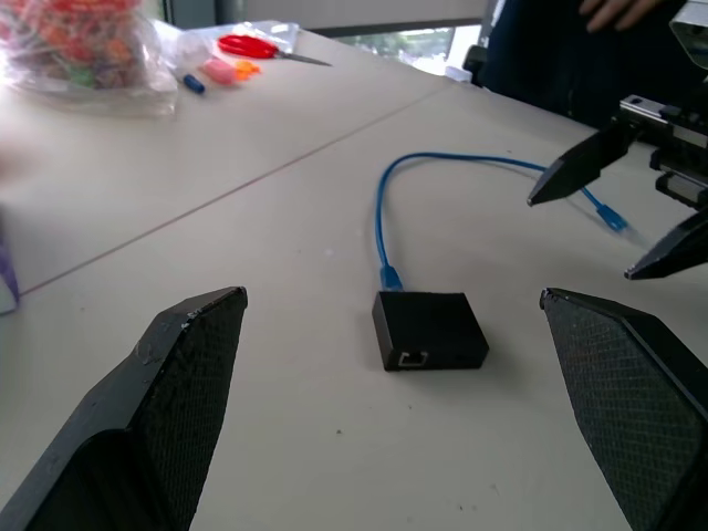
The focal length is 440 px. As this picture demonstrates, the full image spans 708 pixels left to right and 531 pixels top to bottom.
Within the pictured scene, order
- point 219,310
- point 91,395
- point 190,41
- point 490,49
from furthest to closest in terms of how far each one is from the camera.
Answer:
point 490,49, point 190,41, point 219,310, point 91,395

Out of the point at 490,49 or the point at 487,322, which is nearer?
the point at 487,322

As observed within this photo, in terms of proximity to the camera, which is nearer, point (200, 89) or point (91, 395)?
point (91, 395)

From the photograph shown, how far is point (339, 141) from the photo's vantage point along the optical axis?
1.336 feet

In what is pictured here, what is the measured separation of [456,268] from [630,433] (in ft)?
0.722

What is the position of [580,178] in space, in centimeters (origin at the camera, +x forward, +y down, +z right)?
(25.6, -5.3, 13.4)

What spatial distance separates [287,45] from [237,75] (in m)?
0.170

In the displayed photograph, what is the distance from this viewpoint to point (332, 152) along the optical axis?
0.387 metres

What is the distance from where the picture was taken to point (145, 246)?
0.253 m

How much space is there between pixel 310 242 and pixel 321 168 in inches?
3.96

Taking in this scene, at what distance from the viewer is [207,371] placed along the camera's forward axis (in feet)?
0.252

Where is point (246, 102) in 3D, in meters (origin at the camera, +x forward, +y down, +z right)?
(0.446, -0.170, -0.110)

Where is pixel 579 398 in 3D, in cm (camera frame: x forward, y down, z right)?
(8.7, 2.6, 4.5)

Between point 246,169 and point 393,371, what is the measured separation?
8.15 inches

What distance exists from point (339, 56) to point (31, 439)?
0.625 m

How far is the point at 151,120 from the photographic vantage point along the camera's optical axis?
380mm

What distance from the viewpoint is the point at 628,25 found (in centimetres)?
48.7

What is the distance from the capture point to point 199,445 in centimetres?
7.3

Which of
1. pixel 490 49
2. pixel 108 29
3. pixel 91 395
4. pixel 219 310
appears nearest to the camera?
pixel 91 395

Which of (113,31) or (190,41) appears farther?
(190,41)

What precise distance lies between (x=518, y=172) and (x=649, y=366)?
39.0 centimetres

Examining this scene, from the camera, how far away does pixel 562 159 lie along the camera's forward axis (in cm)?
25.0

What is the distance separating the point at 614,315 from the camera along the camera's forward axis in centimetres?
7.7
